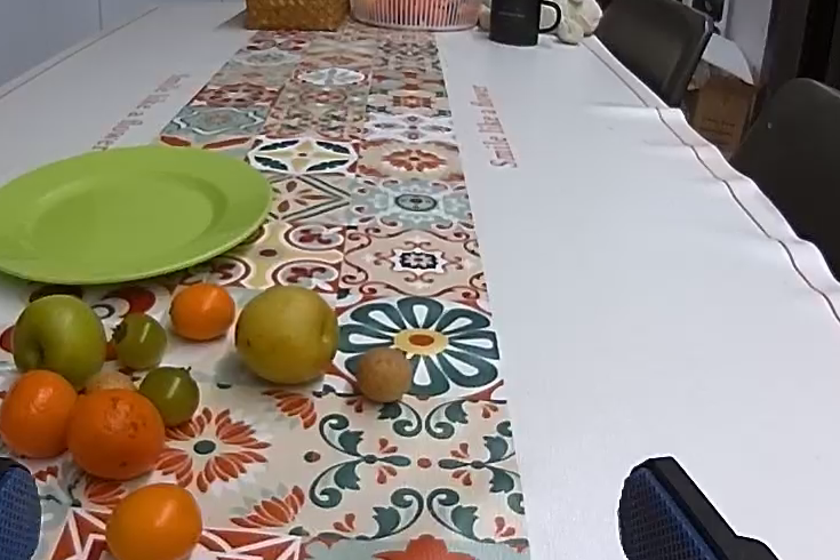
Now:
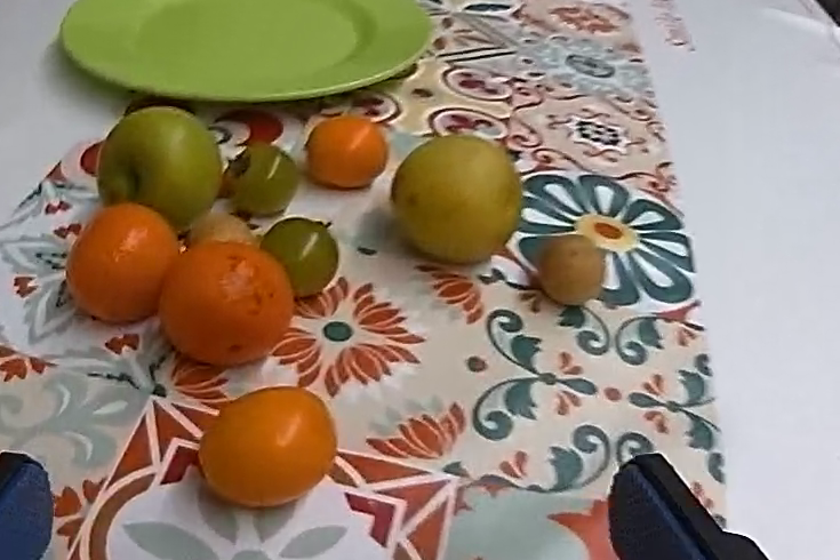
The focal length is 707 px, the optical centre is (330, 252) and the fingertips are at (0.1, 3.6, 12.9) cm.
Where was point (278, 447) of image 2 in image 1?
[157, 525]
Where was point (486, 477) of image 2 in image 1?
[322, 534]
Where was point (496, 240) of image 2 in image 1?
[318, 364]
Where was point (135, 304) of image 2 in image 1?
[50, 443]
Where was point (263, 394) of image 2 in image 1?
[144, 491]
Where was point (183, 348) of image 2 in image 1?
[89, 470]
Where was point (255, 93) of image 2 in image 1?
[130, 272]
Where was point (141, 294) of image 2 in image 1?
[53, 435]
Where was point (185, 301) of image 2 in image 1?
[83, 435]
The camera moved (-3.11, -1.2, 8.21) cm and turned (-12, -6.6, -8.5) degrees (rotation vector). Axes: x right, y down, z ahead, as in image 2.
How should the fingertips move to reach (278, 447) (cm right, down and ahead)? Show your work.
Match in image 1: (157, 525)
Lens distortion: too large to triangulate
Estimated depth ≈ 17.8 cm
Right of the camera ≈ -1.4 cm
Down from the camera ≈ 5.1 cm
Offset = (right, down, depth) − fingertips = (-1.4, 5.1, 17.8) − (0.1, 3.6, 12.9) = (-1.5, 1.5, 4.9) cm
Would closing now pinch that exact spot? no
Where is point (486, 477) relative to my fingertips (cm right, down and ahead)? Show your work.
Match in image 1: (322, 534)
Lens distortion: too large to triangulate
Estimated depth ≈ 20.3 cm
Right of the camera ≈ 4.7 cm
Down from the camera ≈ 6.8 cm
Offset = (right, down, depth) − fingertips = (4.7, 6.8, 20.3) − (0.1, 3.6, 12.9) = (4.6, 3.2, 7.4) cm
Would closing now pinch that exact spot? no
